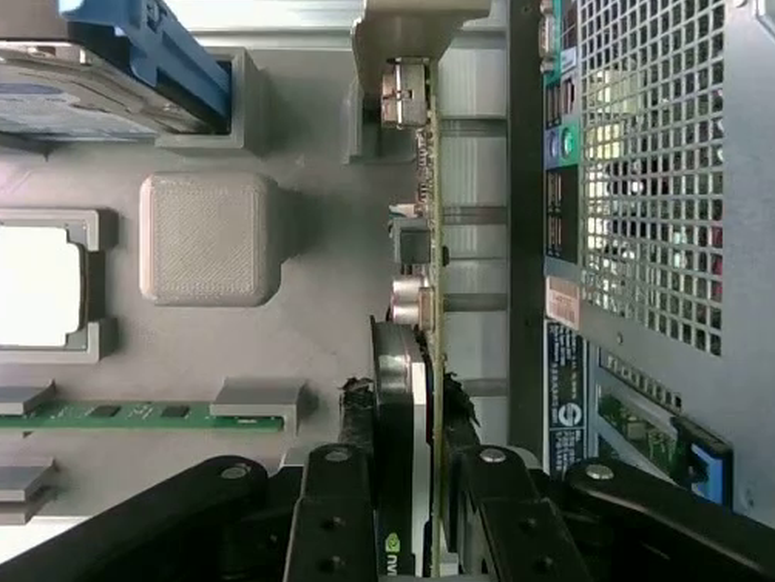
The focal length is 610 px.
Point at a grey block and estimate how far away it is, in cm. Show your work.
Location: (213, 227)
Edge pixels: (141, 239), (287, 239)
Size in the image = 287 - 141 = 146 px
Physical size ≈ 3.2 cm
Depth = focal length · physical size / size in the image = 610 · 3.2 / 146 = 13.4 cm
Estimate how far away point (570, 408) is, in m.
0.26
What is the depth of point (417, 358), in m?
0.14
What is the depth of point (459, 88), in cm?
27.4
